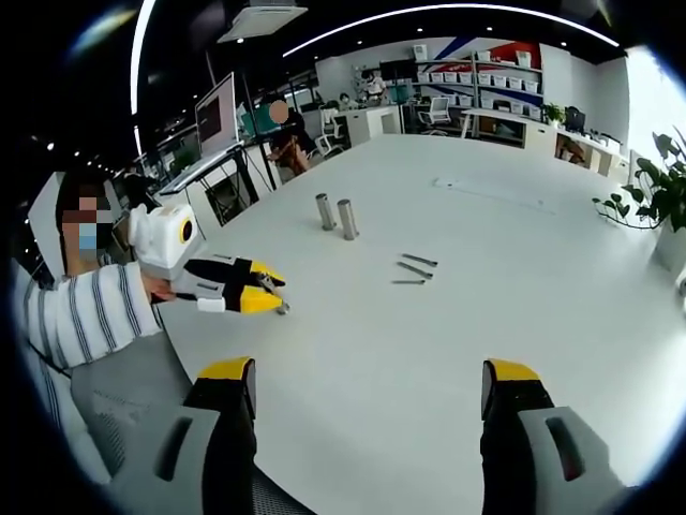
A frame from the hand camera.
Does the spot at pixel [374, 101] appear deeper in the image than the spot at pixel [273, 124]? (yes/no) yes
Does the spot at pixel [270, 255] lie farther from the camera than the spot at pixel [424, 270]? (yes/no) yes
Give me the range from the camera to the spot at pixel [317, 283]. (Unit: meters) 0.305 metres
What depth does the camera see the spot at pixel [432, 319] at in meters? 0.232 metres
